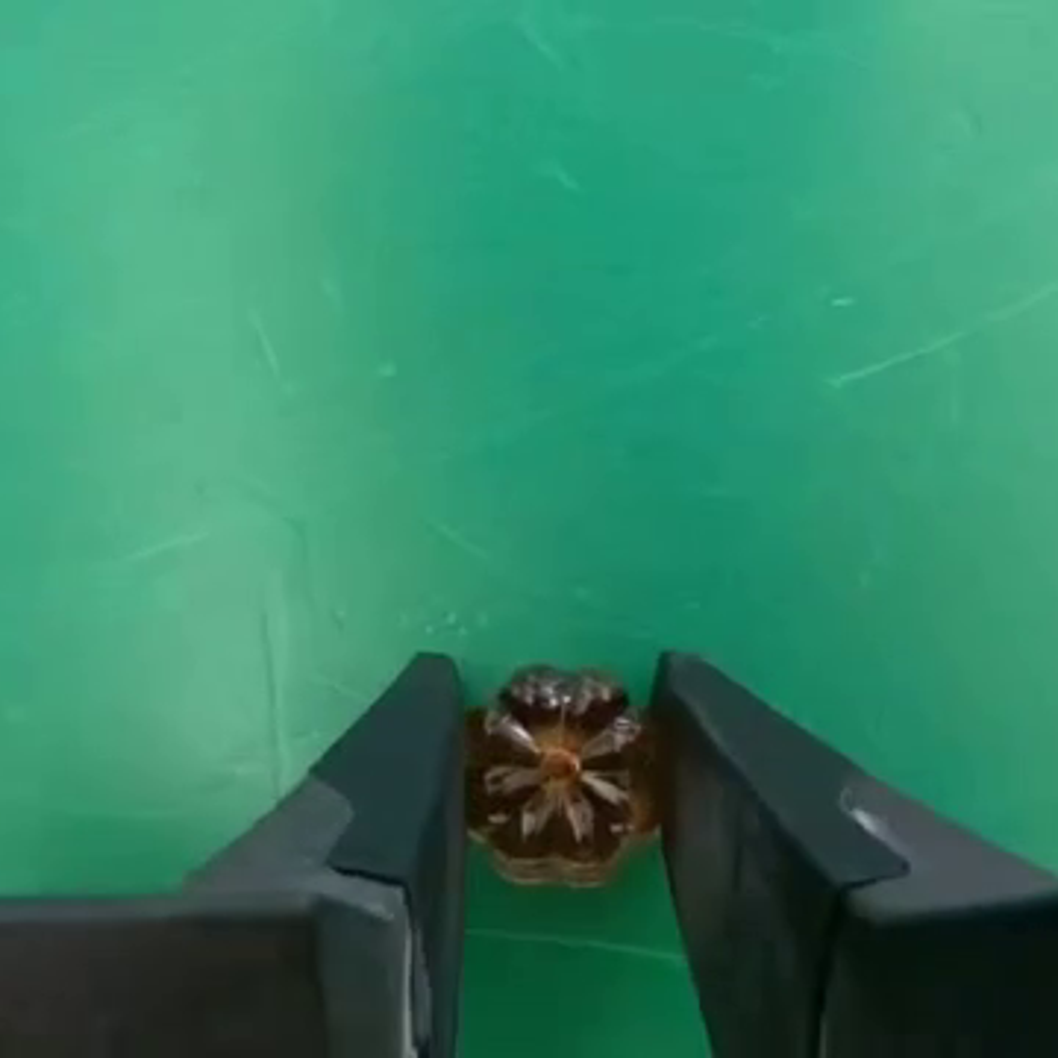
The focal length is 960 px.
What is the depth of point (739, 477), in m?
0.09
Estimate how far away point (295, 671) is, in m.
0.09
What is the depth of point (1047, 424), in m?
0.09
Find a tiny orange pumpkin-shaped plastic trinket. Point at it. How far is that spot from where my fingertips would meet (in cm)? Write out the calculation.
Where the fingertips would meet: at (561, 705), depth ≈ 11.0 cm
Tiny orange pumpkin-shaped plastic trinket: at (559, 747), depth ≈ 8.5 cm
Ahead = object depth - fingertip depth = 8.5 - 11.0 = -2.5 cm
Right of the fingertips ≈ -0.2 cm
Down from the fingertips ≈ 0.0 cm
Straight-line distance = √(ahead² + right² + down²) = √((-2.5)² + (-0.2)² + 0.0²) = 2.5 cm
